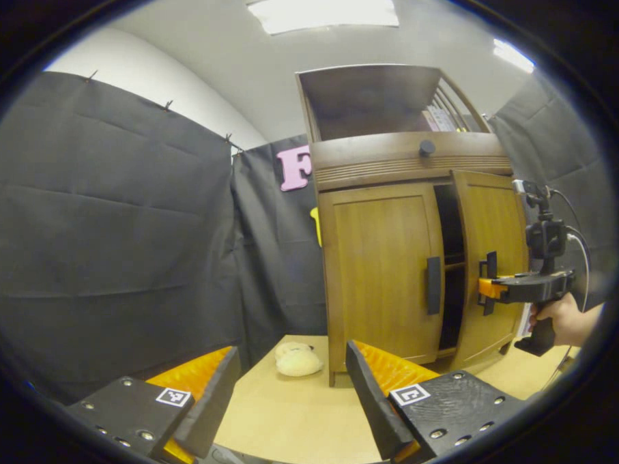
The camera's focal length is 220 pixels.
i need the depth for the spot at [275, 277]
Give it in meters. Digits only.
0.894

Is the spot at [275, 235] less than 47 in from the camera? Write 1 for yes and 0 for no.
1

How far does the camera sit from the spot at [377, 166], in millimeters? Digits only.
304

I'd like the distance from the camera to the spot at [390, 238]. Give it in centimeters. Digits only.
30.0

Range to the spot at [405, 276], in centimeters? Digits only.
29.2

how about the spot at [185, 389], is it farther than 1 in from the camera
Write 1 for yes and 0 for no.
1

